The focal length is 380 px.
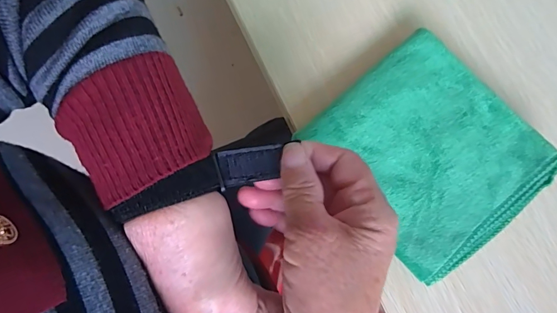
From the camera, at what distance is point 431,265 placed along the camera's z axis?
0.294 m

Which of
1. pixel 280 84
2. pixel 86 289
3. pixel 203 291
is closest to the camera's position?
pixel 86 289

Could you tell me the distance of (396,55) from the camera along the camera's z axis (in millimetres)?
346

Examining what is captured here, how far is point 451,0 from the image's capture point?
0.391m

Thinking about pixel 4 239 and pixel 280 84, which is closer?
pixel 4 239

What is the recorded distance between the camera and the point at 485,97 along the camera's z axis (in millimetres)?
333

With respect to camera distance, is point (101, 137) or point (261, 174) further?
point (261, 174)

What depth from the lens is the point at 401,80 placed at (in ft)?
1.102

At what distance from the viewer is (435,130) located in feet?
1.071

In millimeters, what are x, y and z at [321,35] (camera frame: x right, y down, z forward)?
(43, -121, 381)

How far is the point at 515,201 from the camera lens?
31.6 centimetres

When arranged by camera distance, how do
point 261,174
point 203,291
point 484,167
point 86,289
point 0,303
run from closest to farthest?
1. point 0,303
2. point 86,289
3. point 203,291
4. point 261,174
5. point 484,167

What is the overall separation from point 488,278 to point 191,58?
4.090 feet

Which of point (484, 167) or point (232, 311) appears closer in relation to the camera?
point (232, 311)

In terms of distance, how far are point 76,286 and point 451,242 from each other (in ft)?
0.870

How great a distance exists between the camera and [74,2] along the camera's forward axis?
0.578ft

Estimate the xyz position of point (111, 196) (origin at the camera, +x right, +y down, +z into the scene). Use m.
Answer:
(-0.085, 0.020, 0.189)

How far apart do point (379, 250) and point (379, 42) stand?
25.2cm

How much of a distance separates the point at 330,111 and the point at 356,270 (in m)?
0.180

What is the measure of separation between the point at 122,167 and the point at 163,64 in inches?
2.25

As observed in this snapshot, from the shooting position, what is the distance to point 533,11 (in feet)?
1.303

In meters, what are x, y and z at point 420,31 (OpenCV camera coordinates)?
(0.131, -0.115, 0.353)

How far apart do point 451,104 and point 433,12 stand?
0.112 m
